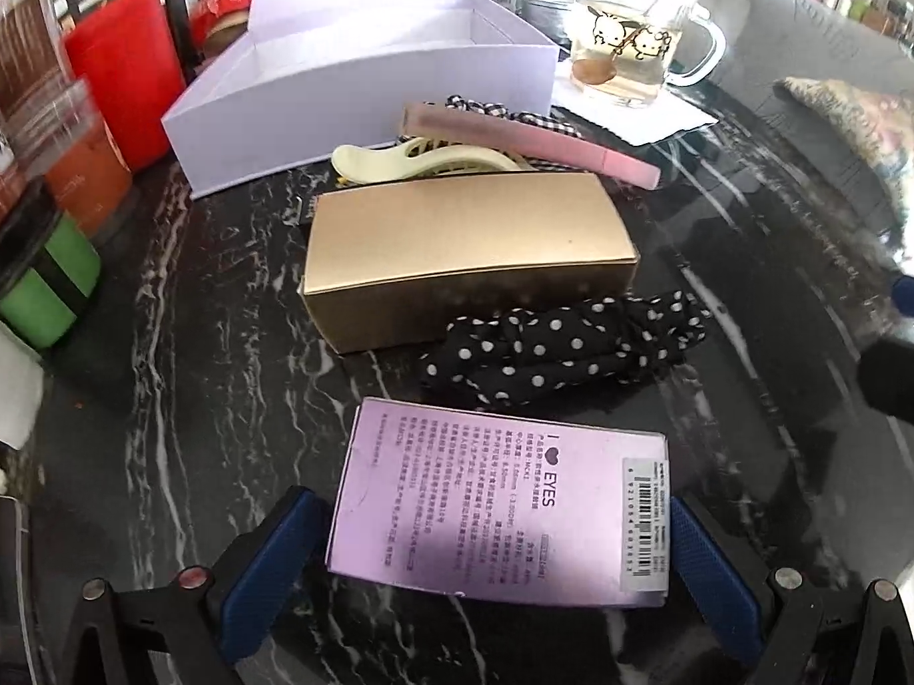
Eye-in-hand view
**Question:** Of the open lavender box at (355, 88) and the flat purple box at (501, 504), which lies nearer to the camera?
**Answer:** The flat purple box

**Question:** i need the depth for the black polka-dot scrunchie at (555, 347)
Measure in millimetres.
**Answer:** 113 mm

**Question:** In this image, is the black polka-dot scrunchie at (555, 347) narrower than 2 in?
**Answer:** Yes

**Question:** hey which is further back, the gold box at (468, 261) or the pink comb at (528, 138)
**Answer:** The pink comb

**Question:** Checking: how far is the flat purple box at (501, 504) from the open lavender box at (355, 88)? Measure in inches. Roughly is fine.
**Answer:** 8 in

